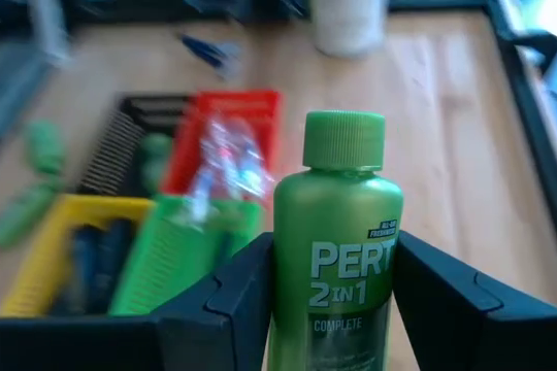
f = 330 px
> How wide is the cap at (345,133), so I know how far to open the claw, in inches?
0.6 inches wide.
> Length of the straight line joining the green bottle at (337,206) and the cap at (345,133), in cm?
1.9 centimeters or so.
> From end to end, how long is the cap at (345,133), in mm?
Probably 21 millimeters.
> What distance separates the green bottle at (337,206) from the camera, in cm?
The camera is 8.2 centimeters from the green bottle at (337,206).
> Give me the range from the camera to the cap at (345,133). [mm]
Estimated at 86 millimeters.
